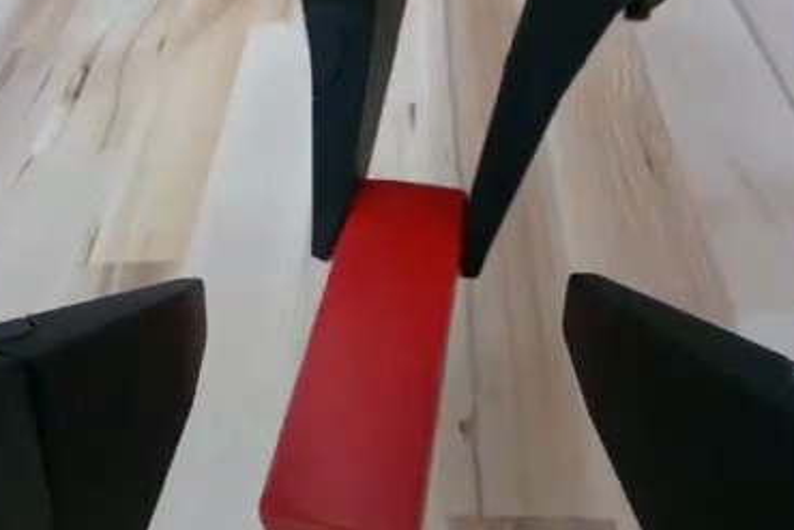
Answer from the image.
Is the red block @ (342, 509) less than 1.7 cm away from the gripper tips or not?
No.
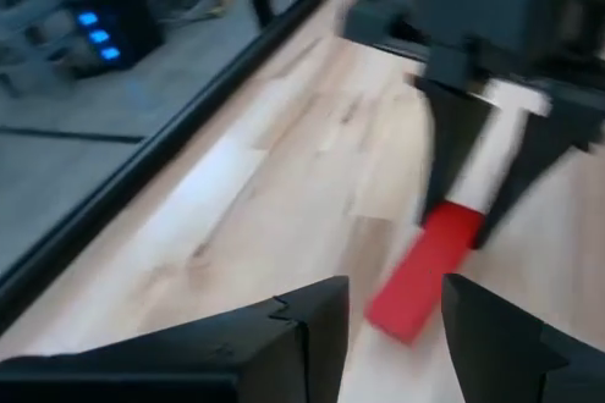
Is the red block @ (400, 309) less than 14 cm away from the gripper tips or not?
Yes.
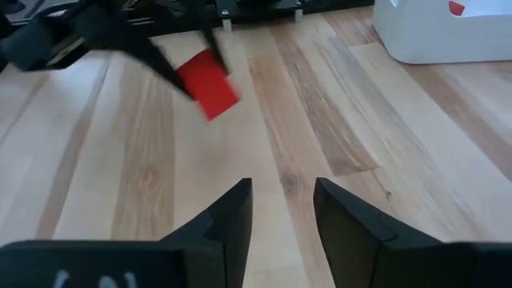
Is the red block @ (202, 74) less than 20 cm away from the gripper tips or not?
Yes.
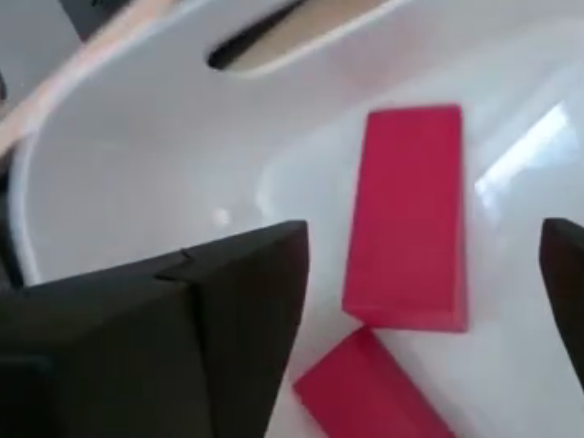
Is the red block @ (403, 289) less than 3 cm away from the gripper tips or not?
No.
